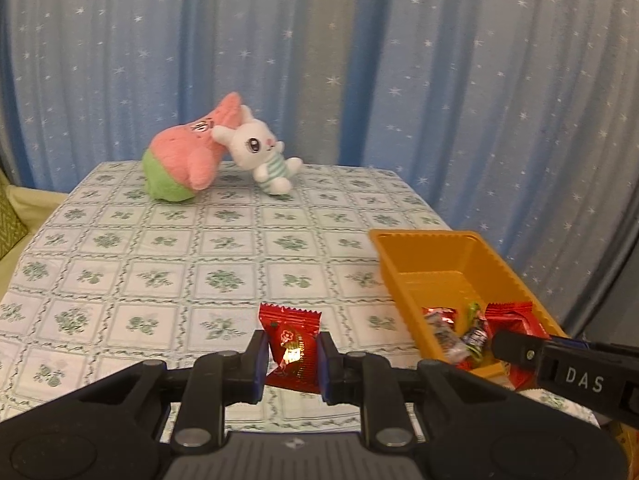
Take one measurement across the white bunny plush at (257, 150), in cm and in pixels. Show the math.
Real size ≈ 15.2 cm
Opposite edges: (236, 129), (291, 185)
Size in the image = √((291 - 236)² + (185 - 129)²) = 78 px
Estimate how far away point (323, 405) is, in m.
0.324
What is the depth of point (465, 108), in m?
0.809
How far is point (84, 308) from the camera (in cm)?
38.3
